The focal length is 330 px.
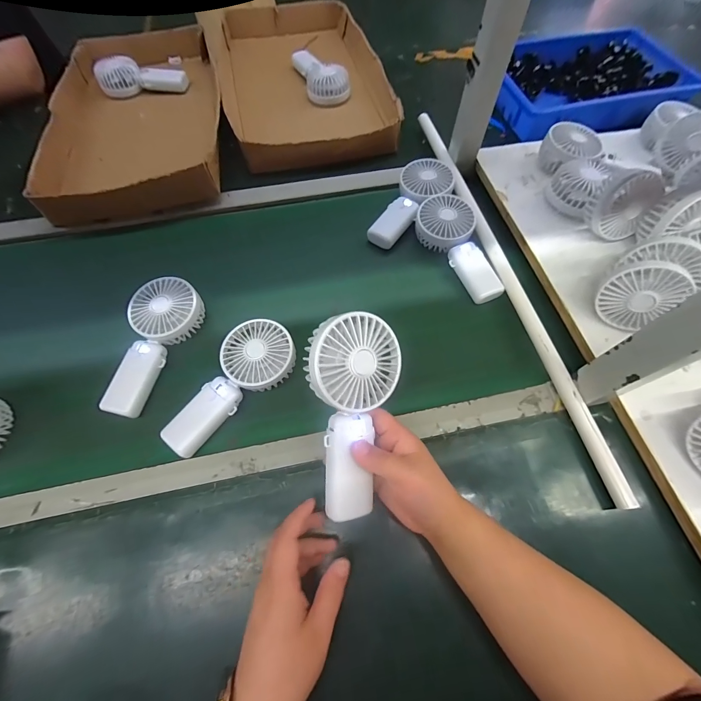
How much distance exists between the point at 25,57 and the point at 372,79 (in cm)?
69.6

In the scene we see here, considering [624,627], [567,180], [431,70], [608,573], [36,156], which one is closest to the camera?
[624,627]

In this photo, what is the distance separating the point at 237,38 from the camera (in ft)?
2.549

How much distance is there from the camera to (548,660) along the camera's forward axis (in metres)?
0.258

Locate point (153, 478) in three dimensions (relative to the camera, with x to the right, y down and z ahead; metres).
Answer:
(-0.220, 0.143, 0.373)

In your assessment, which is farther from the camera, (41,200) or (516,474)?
(41,200)

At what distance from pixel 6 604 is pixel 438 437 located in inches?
17.99

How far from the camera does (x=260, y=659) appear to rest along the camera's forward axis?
23.2 cm

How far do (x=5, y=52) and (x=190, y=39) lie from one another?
0.345m

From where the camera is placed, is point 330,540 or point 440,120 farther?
point 440,120

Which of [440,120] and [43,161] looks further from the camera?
[440,120]

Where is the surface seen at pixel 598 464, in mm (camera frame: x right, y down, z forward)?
(271, 124, 364)

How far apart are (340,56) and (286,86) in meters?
0.158

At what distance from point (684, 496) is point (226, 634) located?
0.470 m

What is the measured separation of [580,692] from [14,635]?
0.492 meters

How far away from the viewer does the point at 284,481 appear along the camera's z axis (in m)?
0.368

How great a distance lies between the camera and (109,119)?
63.3cm

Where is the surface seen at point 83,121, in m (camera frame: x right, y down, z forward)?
(-0.491, -0.421, 0.614)

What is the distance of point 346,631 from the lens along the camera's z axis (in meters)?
0.326

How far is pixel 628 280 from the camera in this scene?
0.379 m

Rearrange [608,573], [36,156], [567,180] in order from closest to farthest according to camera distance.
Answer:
[608,573] → [567,180] → [36,156]

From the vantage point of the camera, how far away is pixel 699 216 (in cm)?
42.6

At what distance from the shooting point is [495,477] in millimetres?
372
